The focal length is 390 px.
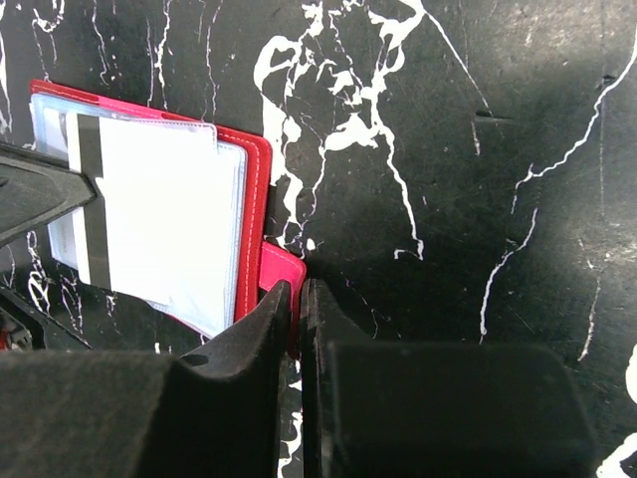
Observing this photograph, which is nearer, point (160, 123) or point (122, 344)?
point (160, 123)

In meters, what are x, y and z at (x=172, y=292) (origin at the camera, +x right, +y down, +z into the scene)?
(-0.069, 0.023, 0.185)

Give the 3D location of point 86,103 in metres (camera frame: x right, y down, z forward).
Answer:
(-0.114, -0.068, 0.190)

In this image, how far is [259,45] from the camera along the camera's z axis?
0.450ft

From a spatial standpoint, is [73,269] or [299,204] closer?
[299,204]

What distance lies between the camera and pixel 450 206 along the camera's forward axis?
121 mm

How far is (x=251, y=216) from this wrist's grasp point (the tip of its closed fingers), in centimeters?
3.4

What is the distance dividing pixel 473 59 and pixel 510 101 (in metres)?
0.015

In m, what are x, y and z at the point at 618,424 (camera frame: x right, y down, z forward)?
(0.089, 0.054, 0.116)

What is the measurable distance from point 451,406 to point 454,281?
0.102 m

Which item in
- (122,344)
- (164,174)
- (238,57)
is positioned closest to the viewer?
(238,57)

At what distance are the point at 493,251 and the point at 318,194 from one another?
62mm

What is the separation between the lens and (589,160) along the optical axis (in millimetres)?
100

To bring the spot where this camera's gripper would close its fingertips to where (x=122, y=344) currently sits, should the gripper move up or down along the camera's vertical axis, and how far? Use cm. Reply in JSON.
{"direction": "down", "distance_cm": 4.9}

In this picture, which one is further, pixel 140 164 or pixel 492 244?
pixel 140 164

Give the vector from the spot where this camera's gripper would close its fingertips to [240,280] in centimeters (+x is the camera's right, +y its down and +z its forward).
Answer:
(-2.6, -0.1, 1.8)

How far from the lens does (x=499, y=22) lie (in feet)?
0.330

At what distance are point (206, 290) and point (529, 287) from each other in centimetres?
12.7

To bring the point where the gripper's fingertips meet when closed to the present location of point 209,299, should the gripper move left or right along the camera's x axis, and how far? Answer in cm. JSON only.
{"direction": "left", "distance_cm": 4.1}

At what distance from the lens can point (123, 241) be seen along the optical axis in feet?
0.621

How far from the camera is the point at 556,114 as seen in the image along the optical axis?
0.100 meters

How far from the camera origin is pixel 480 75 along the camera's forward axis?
10.6cm

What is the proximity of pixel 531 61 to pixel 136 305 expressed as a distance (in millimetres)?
223

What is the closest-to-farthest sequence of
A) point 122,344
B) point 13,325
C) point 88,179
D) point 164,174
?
point 164,174
point 88,179
point 122,344
point 13,325

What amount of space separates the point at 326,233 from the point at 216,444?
10.3 centimetres

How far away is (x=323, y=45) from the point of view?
0.126 m

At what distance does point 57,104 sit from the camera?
196mm
